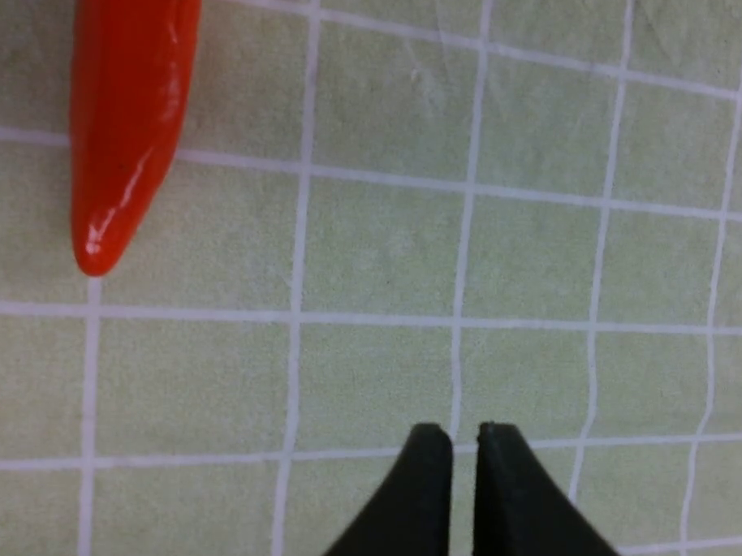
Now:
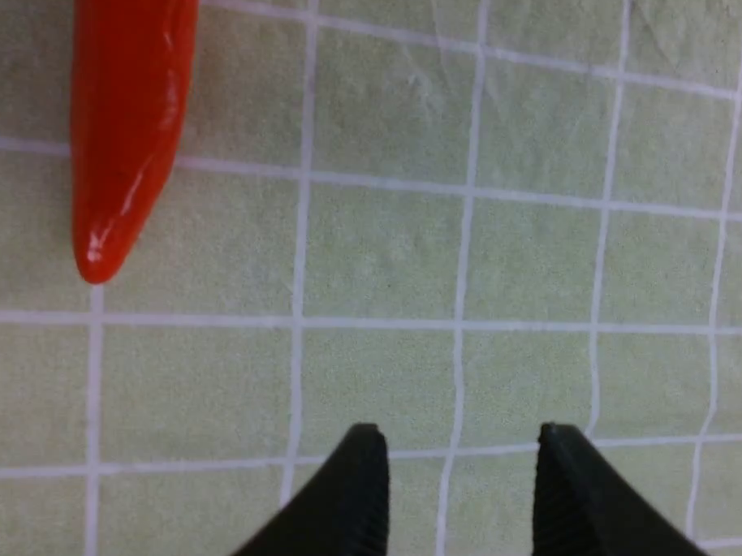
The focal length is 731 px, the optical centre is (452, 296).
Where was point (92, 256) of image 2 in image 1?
[90, 248]
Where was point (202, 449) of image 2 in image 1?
[198, 443]
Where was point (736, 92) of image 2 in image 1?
[738, 93]
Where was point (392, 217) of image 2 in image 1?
[392, 212]
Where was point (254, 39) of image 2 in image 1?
[256, 31]
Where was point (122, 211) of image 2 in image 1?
[122, 203]
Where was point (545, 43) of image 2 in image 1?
[548, 40]
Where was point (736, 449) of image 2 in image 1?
[732, 449]
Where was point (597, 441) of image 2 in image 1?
[593, 440]
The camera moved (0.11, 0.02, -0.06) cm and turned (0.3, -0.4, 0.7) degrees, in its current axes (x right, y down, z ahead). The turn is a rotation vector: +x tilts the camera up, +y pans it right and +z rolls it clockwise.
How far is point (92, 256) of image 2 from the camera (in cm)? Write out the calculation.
Match in image 1: (90, 248)
Lens distortion: small
With the camera's turn undone = (90, 248) rotated by (-0.3, 0.4, -0.7) degrees = (96, 256)
Shift in x = 96 - 92 = 4 px, too small to triangulate
Depth by eye ≈ 16.1 cm
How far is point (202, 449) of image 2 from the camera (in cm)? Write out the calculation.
Match in image 1: (198, 443)
Lens distortion: small
With the camera's turn undone = (198, 443) rotated by (-0.3, 0.4, -0.7) degrees = (205, 450)
Shift in x = 205 - 202 = 3 px, too small to triangulate
Depth by eye ≈ 19.0 cm
